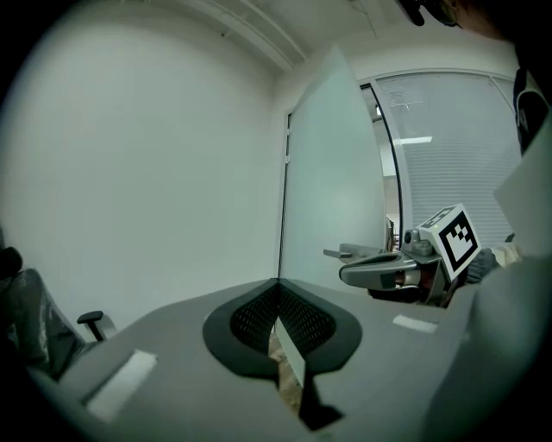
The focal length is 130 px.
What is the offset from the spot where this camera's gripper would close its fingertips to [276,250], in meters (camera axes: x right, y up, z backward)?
(-0.009, -0.217, -0.990)

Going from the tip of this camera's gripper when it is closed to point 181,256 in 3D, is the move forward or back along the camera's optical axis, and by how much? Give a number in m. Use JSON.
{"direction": "forward", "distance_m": 0.584}

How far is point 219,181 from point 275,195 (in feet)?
1.614

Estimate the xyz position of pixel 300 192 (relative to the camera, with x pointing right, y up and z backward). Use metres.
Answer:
(0.188, 0.207, -0.997)

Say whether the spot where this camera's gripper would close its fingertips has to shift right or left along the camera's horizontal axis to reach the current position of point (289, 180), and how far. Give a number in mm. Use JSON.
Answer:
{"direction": "right", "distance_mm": 103}

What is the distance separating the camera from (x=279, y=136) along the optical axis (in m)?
1.186

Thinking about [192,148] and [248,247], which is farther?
[248,247]

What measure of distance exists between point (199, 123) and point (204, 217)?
70.3cm

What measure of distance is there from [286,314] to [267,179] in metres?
1.234

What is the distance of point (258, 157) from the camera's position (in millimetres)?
1147

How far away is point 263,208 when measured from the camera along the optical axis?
3.856 feet

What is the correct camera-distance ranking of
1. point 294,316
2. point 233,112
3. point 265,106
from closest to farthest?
point 294,316 < point 233,112 < point 265,106

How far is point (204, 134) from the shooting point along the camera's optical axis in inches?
30.74

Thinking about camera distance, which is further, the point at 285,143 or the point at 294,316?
the point at 285,143

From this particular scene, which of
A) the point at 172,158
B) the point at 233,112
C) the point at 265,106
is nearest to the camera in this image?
the point at 172,158

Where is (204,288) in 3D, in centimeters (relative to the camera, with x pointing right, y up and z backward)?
(-50.5, -49.0, -78.6)

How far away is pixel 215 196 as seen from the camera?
867 mm

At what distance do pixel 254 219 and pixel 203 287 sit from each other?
654mm

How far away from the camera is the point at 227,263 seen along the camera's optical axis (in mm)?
921

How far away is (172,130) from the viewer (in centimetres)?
61.3

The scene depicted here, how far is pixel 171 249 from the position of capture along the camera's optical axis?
0.650m

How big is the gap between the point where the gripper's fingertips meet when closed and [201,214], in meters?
0.860

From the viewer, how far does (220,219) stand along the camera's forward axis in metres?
0.896

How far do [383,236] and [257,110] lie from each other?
153.2 centimetres

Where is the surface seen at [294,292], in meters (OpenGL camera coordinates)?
(0.013, -0.053, -0.087)

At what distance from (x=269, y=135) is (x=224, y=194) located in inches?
33.49

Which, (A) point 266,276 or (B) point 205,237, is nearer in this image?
(B) point 205,237
